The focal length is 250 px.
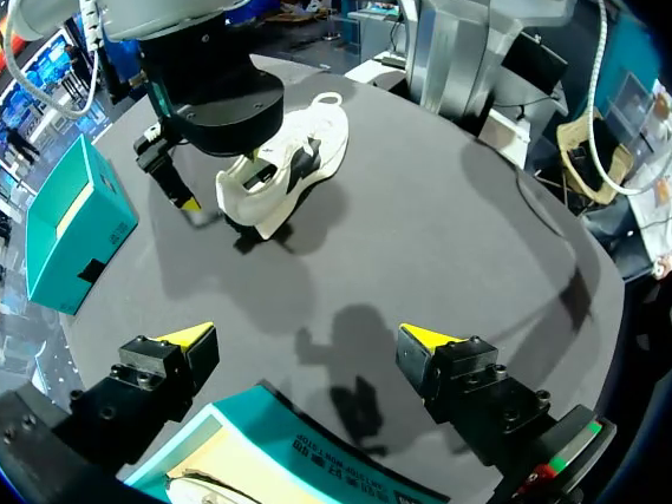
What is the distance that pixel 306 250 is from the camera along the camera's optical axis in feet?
1.210

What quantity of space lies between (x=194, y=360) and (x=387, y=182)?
1.291 ft

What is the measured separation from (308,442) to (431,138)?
1.795 feet

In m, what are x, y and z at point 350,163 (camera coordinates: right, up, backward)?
(0.027, 0.157, -0.426)

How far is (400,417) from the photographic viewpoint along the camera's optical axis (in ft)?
0.912

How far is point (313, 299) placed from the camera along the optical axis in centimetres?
34.3

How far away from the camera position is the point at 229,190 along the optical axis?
0.947ft

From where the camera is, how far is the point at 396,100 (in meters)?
0.492

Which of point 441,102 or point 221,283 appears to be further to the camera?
point 441,102

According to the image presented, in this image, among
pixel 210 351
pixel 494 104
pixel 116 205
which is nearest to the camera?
pixel 210 351

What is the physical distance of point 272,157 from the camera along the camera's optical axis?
0.319m

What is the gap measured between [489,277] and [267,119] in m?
0.376

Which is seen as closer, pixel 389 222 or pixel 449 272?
pixel 449 272

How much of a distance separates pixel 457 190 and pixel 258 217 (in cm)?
34.0

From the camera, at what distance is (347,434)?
0.890 ft

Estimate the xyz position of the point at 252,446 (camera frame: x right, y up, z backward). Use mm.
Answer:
(-65, -165, -152)

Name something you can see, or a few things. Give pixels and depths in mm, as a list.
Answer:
- shoe [292,163]: 333 mm

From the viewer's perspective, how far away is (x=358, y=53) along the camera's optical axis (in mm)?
1963
